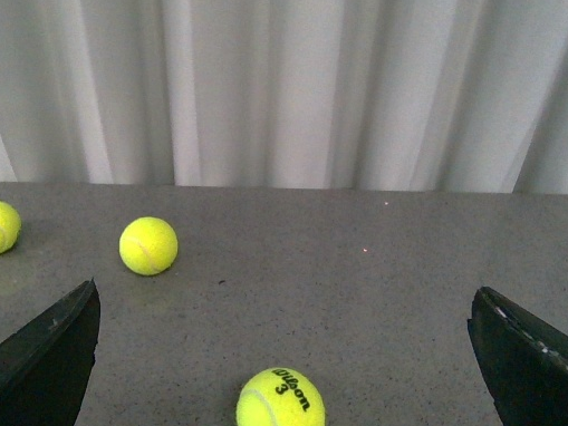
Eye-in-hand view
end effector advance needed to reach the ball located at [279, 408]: 12 cm
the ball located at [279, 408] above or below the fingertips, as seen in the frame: Below
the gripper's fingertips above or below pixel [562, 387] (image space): Above
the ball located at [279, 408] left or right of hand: Right
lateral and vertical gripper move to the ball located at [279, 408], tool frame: 2 cm to the right, 21 cm down
